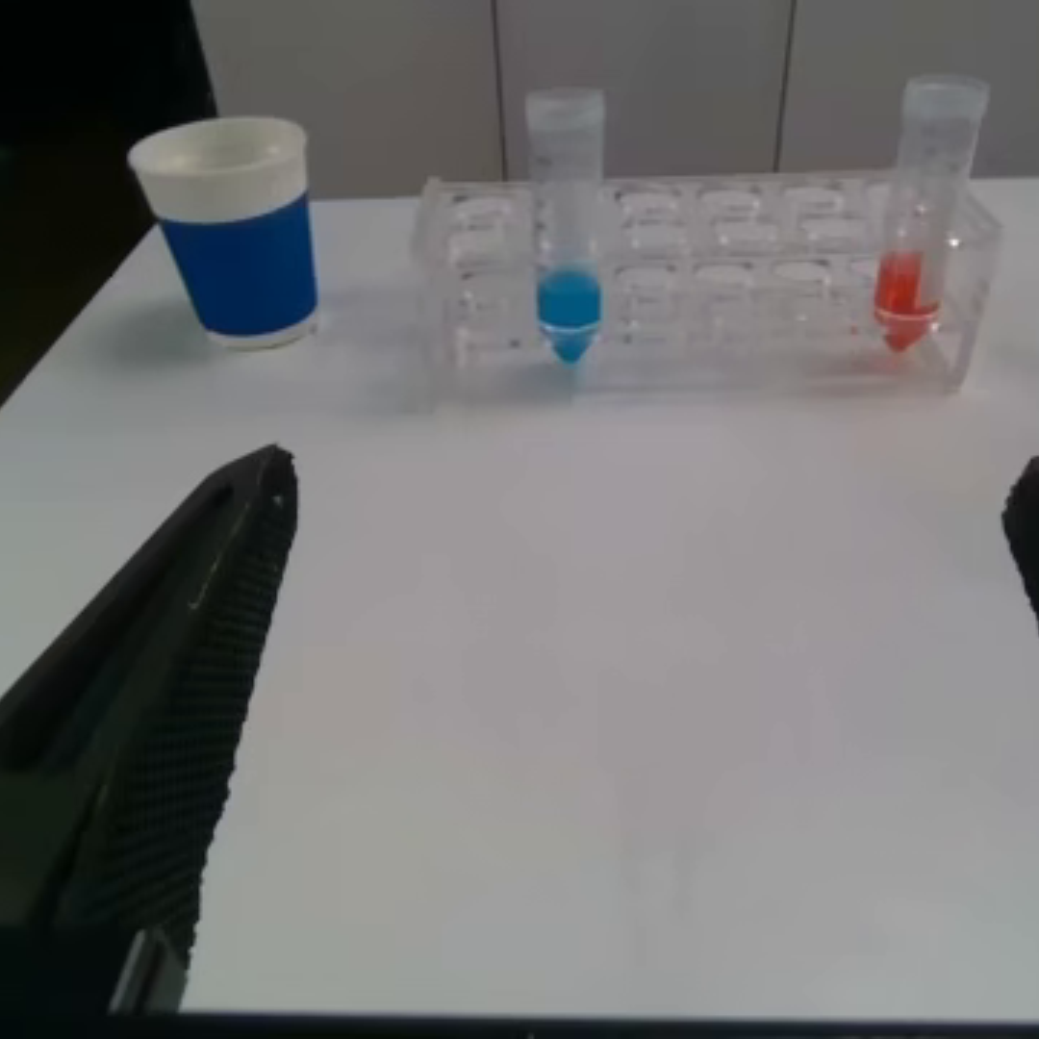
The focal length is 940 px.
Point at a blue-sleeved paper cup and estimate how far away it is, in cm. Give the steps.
Location: (249, 298)
Endpoints: (214, 119), (232, 343)
Apparent size = sqrt((232 - 214)**2 + (343 - 119)**2) = 225 px
Physical size ~ 10.7 cm
Distance from the camera = focal length * physical size / apparent size = 940 * 10.7 / 225 = 44.7 cm
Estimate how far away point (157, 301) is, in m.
0.505
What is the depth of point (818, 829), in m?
0.253
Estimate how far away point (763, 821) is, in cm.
25.5
